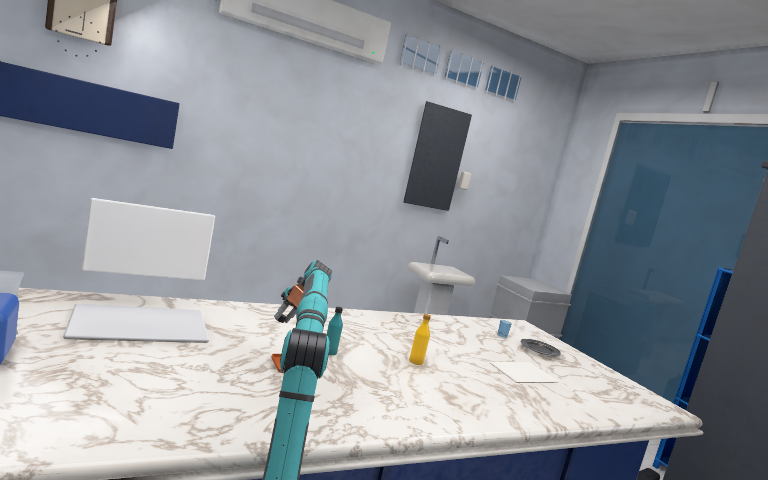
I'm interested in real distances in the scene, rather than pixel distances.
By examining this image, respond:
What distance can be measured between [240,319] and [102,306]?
0.55 m

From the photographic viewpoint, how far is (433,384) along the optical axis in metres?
1.99

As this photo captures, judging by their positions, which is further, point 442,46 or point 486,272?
point 486,272

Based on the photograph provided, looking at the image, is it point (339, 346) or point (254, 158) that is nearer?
point (339, 346)

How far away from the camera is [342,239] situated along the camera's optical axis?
4761 mm

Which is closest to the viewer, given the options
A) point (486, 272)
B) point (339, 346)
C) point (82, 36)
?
point (339, 346)

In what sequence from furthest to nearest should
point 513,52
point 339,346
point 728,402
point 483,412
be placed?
point 513,52 → point 728,402 → point 339,346 → point 483,412

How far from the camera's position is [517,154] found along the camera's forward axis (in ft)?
17.75

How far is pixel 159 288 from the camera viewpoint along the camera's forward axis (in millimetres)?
4153

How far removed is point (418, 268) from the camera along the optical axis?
14.919 feet

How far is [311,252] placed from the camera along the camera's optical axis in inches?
183.35

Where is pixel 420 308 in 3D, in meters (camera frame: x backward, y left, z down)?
(-4.681, -0.346, 0.650)

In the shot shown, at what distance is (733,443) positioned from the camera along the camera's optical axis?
2.58 metres

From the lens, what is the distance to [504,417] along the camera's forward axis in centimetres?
183.8

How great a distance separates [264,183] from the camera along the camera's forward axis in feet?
14.17

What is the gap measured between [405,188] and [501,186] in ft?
3.90

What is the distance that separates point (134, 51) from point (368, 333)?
9.452ft

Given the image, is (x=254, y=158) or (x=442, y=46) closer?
(x=254, y=158)

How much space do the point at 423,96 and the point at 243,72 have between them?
5.569 ft

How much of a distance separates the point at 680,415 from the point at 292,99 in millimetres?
3554

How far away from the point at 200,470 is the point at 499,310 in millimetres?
4012

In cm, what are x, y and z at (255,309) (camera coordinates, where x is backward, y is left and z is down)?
(-238.6, 62.1, 33.6)

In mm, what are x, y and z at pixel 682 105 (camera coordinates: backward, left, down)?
(-4502, -2722, -1227)
